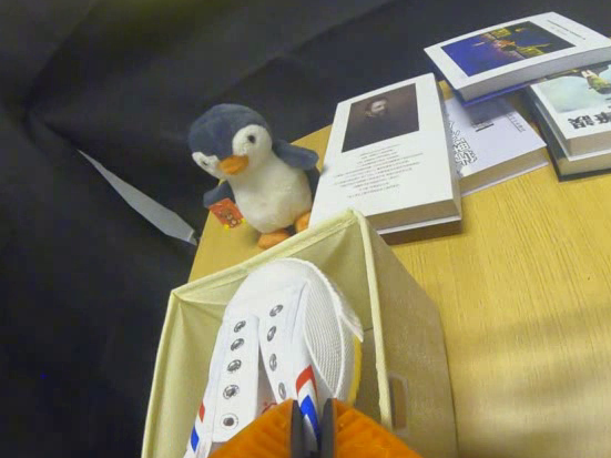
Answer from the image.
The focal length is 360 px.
> Check: the penguin plush near (252, 169) nearer than 20 centimetres to camera?
no
> how much deeper in the frame is the spot at pixel (161, 299) than the white sneaker near (279, 346)
Use cm. Round it. Spell it out.
eighty centimetres
> What distance is the spot at pixel (606, 258) from the camera at, in cm? Round it. Spell it out.
twenty-five centimetres
> The spot at pixel (146, 337) nearer to the lens than the spot at pixel (155, 11)?
no
> Pick the farther one: the spot at pixel (415, 29) or the spot at pixel (193, 214).
the spot at pixel (193, 214)
> depth from camera for the spot at pixel (276, 213)
Use cm. Round it. Spell it out.
fifty centimetres
> how far is it the spot at pixel (146, 337) to the penguin plush near (252, 169)
Use cm. Round it. Spell it out.
sixty-nine centimetres
> Could you tell me how far apart the spot at pixel (415, 29) and the white sneaker near (279, 346) really are, in cm? Round it. Spell it out.
sixty-nine centimetres
